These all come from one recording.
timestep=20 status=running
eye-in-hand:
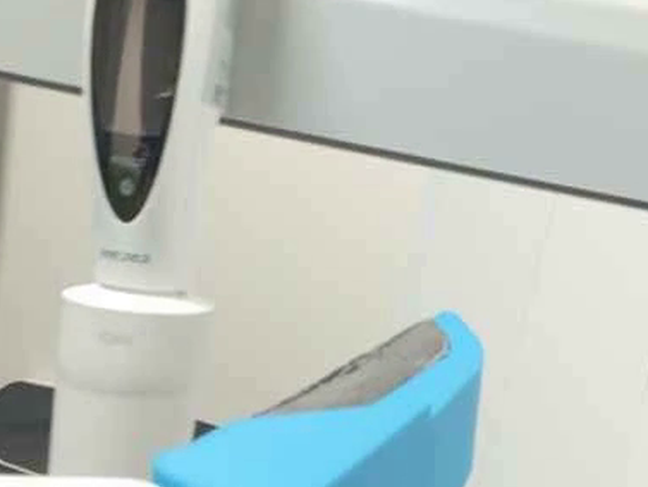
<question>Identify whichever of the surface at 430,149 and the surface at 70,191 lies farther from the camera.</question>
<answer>surface at 70,191</answer>
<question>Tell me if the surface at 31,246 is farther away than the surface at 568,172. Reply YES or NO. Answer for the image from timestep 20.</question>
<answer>YES.</answer>
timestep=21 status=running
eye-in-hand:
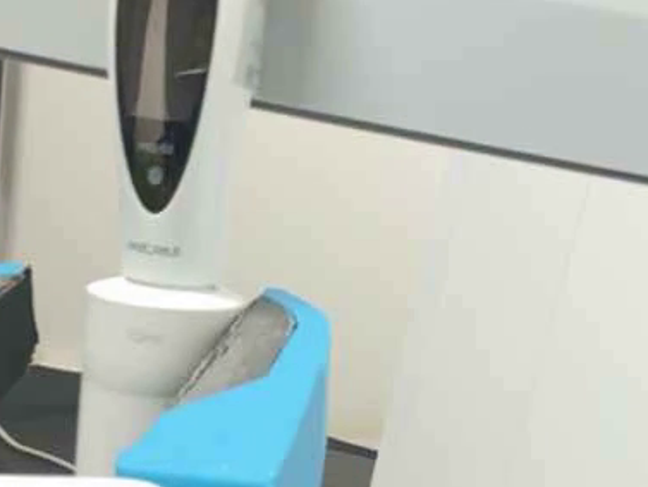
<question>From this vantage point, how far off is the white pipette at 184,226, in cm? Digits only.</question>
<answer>16.8</answer>
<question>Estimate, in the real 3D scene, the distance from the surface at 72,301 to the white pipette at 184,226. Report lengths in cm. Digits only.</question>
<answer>97.6</answer>
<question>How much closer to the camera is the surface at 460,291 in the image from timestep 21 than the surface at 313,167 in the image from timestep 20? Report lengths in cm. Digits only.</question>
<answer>54.5</answer>
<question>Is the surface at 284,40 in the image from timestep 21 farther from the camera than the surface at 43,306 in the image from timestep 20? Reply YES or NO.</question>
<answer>NO.</answer>
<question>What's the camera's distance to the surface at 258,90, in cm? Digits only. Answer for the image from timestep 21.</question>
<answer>19.5</answer>
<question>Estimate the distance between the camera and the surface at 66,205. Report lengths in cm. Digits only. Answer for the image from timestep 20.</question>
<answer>105.6</answer>
